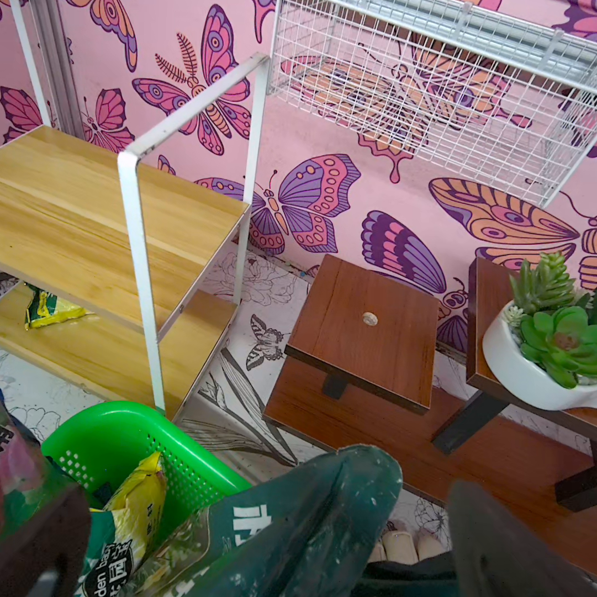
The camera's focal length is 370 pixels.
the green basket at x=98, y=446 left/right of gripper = left
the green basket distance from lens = 15.0 inches
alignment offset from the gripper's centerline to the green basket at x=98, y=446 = left 7.0 inches, down 8.4 inches
